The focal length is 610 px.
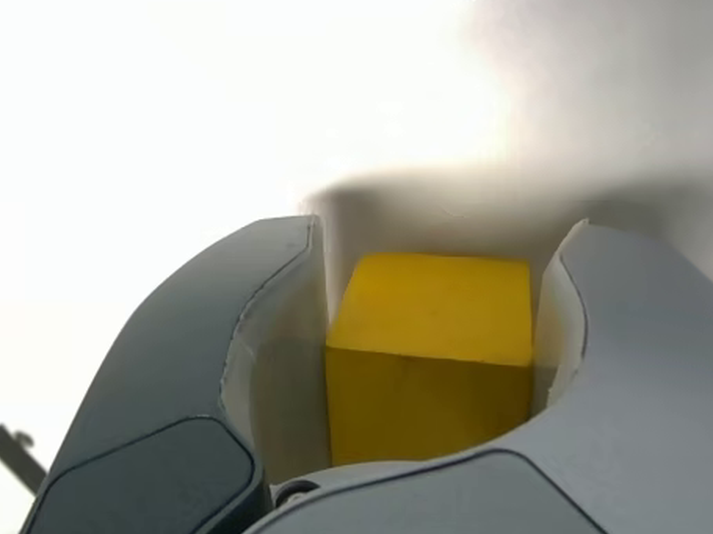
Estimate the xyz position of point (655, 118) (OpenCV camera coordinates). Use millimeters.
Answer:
(63, -31, 133)

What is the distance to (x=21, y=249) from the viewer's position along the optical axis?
19.0 centimetres

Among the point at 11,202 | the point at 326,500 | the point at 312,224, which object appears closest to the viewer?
the point at 326,500

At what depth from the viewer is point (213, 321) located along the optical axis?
90mm

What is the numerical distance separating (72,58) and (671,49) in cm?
13.9

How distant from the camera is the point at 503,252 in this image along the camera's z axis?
156 millimetres

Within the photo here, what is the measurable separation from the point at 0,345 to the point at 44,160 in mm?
84

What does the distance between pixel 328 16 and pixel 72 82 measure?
0.234 ft

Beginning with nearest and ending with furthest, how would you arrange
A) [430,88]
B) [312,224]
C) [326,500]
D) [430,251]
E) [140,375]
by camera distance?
[326,500]
[140,375]
[312,224]
[430,88]
[430,251]

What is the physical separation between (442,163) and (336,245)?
0.036 metres

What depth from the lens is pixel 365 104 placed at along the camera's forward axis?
0.144 metres

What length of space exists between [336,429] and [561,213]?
0.073 m

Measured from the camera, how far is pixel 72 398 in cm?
22.0

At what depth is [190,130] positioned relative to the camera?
0.157m

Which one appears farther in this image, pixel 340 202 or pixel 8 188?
pixel 8 188

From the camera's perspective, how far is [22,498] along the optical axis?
0.262 meters

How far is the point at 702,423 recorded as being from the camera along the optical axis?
0.219ft

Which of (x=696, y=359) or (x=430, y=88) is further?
(x=430, y=88)

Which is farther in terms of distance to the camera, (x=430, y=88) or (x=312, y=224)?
(x=430, y=88)

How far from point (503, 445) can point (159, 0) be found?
128 millimetres

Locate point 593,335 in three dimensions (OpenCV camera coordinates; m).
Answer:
(0.030, 0.009, 0.080)

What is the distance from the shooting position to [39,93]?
0.160 meters

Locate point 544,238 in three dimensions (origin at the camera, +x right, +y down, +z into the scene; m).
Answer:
(0.046, -0.007, 0.152)
